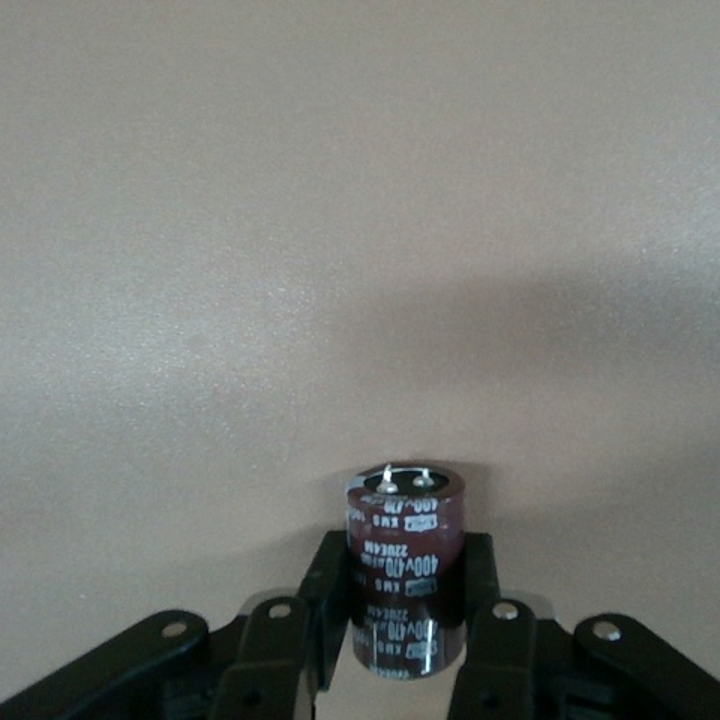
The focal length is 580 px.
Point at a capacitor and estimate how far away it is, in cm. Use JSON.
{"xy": [405, 506], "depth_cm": 13.3}
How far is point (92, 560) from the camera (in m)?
0.171
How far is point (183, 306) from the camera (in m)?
0.166
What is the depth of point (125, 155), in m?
0.163
